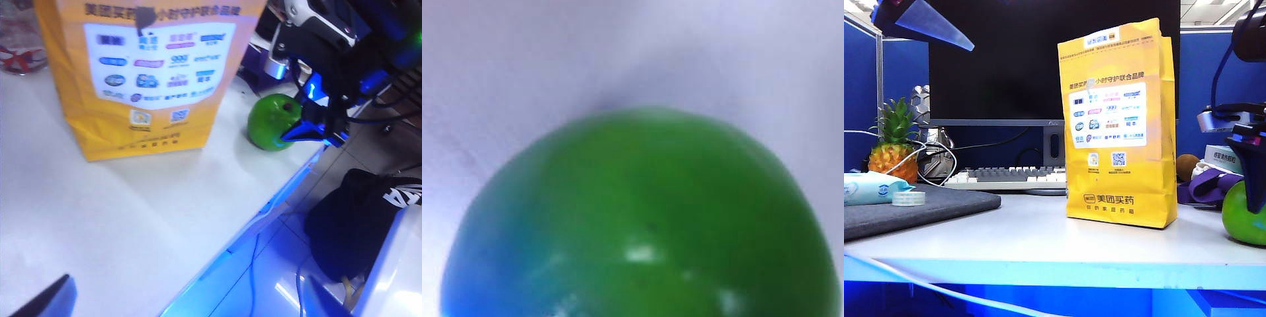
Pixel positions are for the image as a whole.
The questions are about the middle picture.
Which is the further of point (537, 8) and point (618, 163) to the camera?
point (537, 8)

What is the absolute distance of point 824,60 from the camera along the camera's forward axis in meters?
0.138

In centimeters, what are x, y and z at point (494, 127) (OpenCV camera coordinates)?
(-3.8, -0.8, 14.5)

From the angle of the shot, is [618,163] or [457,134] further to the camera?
[457,134]

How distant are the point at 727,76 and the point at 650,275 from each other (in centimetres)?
7.9

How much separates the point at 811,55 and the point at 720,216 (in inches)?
3.04

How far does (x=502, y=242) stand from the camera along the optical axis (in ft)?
0.275

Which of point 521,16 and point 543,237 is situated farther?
point 521,16

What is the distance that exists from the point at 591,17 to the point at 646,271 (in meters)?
0.085

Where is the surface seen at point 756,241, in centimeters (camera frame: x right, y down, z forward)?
(2.0, 1.4, 8.2)

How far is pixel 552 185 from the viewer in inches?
3.36

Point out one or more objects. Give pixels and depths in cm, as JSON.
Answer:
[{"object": "apple", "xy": [646, 290], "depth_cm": 7.6}]

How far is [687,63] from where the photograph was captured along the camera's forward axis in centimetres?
14.0

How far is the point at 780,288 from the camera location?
0.081 metres

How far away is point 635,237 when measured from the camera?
0.078 m

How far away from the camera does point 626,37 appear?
5.52 inches

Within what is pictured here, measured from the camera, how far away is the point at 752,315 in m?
0.078

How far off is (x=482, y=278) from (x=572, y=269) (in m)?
0.016
